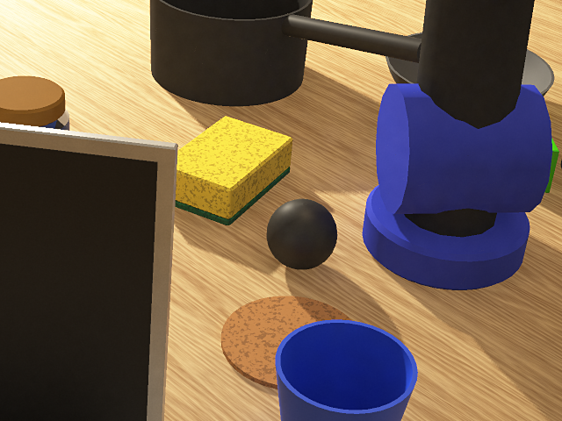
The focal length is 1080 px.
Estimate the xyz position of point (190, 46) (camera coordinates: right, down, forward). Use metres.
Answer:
(-0.090, -0.163, 1.078)

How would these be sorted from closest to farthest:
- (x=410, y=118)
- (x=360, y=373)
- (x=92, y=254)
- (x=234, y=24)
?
(x=92, y=254) → (x=360, y=373) → (x=410, y=118) → (x=234, y=24)

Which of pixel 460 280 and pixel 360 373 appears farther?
pixel 460 280

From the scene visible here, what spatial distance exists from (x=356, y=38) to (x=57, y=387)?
50.3 centimetres

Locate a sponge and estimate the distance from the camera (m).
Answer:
(230, 169), 0.925 m

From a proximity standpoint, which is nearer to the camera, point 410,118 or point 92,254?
point 92,254

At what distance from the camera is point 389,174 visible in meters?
0.867

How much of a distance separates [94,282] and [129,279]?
20mm

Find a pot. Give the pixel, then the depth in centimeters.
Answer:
[249,47], 107.2 centimeters

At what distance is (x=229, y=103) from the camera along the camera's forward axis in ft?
3.623

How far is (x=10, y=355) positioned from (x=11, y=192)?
0.342ft

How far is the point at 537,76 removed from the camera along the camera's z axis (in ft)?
3.749

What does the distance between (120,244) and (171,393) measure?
18.1cm

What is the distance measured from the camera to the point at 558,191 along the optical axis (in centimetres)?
100.9

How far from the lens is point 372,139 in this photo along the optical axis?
1068 millimetres

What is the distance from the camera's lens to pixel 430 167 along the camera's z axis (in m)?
0.814

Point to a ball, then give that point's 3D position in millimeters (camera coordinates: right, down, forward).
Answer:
[301,234], at (16, 19, 836)

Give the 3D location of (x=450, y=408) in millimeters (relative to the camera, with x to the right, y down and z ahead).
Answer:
(117, 137, 745)

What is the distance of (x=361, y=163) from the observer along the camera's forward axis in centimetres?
102.6

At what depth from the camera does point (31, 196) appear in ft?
1.918
